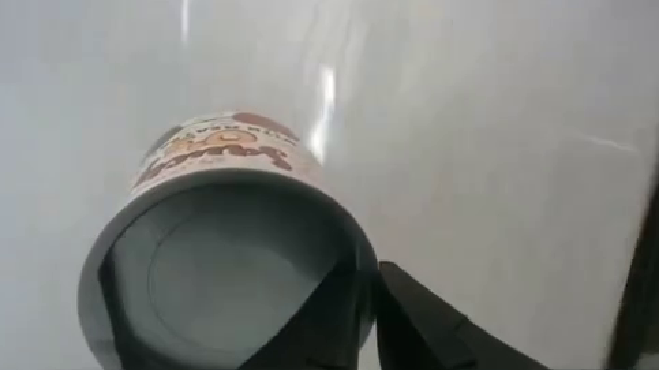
(1) Distance of the spot at pixel (607, 332) relative to the can @ (220, 262), in cm? Digits only.
Solution: 23.6
(2) Identify the one closer to the camera: the spot at pixel (515, 335) or the can @ (220, 262).
Solution: can @ (220, 262)
(3) I want to know how far the spot at pixel (280, 316) is from the spot at pixel (515, 335). Give it in cm. Digits only.
Solution: 17.3
(4) I want to know how far the spot at pixel (19, 182) is from the spot at pixel (149, 148). Give it in cm. Digits only.
Solution: 5.5
(5) Tell me the distance from the viewpoint to the spot at pixel (285, 350). Give it in cm. Digits only.
Solution: 6.3
